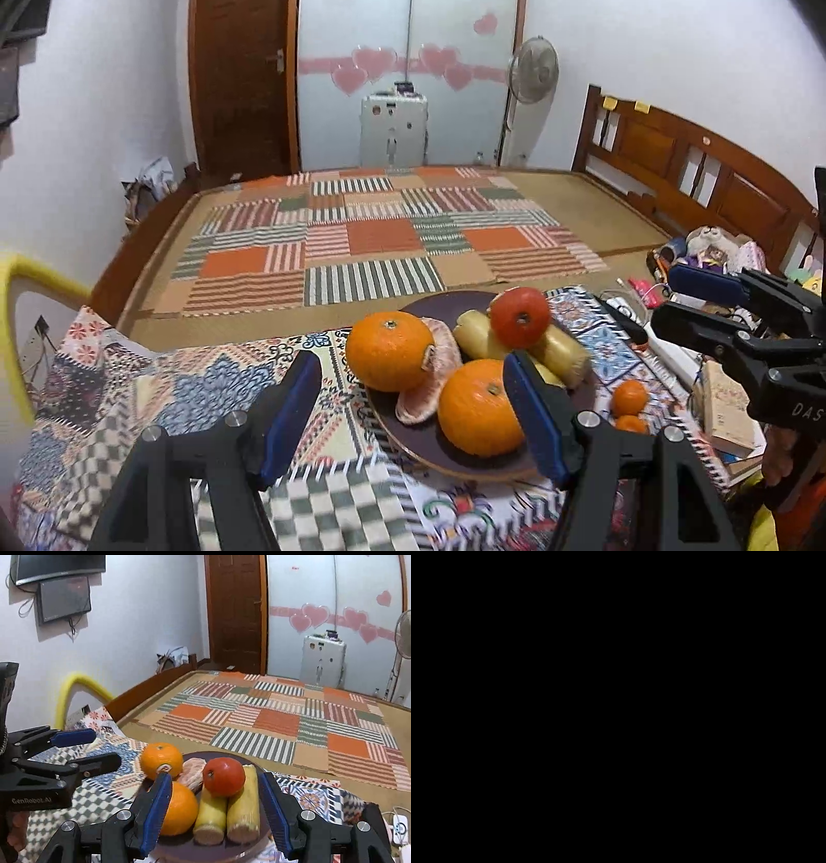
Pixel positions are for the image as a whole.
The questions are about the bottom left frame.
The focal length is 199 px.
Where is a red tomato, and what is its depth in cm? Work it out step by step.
Position in the image: (224, 777)
Endpoints: (202, 777), (245, 777)
Span in pixels = 245 - 202 = 43 px
Real span ~ 4.8 cm
Distance from the camera = focal length * real span / span in pixels = 199 * 4.8 / 43 = 22.2 cm
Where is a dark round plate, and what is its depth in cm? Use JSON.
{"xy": [207, 854], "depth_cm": 18.9}
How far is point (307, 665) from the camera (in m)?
1.514
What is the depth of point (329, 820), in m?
0.222
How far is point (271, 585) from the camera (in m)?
1.535
